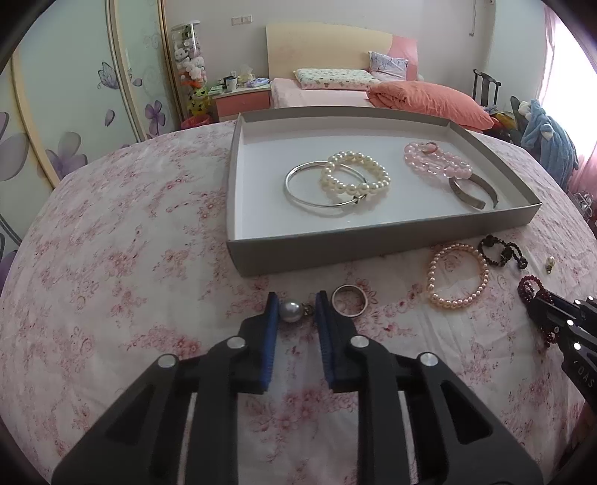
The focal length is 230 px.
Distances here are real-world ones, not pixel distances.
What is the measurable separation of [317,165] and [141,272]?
0.600 feet

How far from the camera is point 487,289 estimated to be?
12.7 centimetres

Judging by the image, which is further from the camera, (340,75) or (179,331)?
(340,75)

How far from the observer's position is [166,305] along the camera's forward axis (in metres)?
0.127

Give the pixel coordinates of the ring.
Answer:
(350, 300)

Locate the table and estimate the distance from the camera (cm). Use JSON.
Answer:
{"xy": [112, 239], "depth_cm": 16.3}

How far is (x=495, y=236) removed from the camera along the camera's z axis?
15.9cm

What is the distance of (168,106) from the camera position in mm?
1462

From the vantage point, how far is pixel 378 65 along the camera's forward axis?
5.009 ft

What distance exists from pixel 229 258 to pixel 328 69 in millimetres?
2078

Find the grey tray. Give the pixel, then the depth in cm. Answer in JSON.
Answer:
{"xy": [373, 243], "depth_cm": 13.2}

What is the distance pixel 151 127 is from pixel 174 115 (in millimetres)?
520

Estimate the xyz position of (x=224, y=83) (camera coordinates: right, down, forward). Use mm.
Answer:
(-632, -1375, 1551)

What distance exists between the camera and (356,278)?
5.50 inches

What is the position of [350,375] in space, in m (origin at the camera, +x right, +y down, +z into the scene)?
(0.017, 0.043, 0.065)

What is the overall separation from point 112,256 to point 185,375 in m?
0.155

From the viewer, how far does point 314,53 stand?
1.506 metres

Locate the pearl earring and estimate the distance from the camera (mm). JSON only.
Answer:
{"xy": [290, 312], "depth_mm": 117}

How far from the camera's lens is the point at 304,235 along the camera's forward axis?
116 millimetres

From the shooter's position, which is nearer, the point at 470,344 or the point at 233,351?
the point at 233,351

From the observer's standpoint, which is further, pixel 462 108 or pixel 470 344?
pixel 462 108
